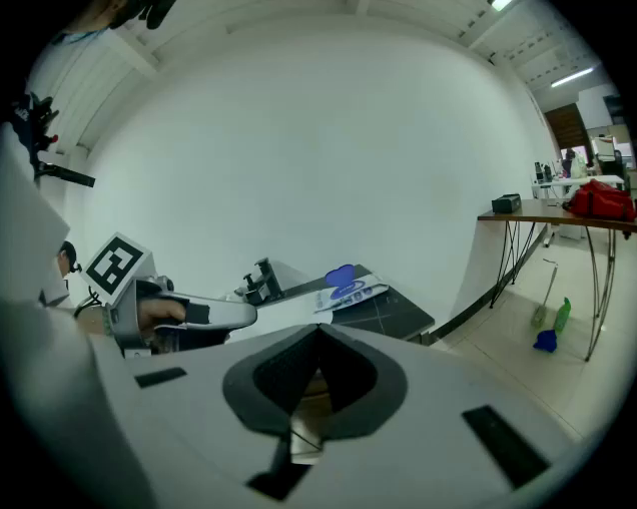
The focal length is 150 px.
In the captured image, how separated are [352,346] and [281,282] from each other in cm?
65.6

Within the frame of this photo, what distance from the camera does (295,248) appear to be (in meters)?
0.670

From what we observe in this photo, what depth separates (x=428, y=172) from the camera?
2.100 feet

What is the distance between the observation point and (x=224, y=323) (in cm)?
13.8

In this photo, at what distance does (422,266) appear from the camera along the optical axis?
73.3cm

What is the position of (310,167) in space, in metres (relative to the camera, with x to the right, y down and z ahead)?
(-0.033, -0.379, 0.607)

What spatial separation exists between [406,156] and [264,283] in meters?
0.912

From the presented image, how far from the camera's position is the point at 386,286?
393 millimetres

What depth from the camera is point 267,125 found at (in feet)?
1.806

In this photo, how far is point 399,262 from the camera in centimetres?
71.7

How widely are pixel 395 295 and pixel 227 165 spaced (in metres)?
0.825

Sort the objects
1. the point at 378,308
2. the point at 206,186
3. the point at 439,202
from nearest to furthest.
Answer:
the point at 378,308 < the point at 206,186 < the point at 439,202

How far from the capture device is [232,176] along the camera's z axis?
58.5 centimetres

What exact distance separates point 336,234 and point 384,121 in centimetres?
64.3

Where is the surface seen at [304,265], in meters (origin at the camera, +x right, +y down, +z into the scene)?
(-0.062, 0.048, 0.687)

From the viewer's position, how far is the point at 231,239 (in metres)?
0.640

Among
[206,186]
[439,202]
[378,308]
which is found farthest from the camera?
[439,202]

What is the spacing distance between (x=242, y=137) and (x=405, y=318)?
895mm

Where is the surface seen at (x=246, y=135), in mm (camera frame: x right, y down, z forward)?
(-331, -546, 551)

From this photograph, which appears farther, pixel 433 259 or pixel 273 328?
pixel 433 259

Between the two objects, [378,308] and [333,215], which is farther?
[333,215]

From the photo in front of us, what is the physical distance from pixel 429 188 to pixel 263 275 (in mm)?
922

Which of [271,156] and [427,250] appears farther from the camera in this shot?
[427,250]
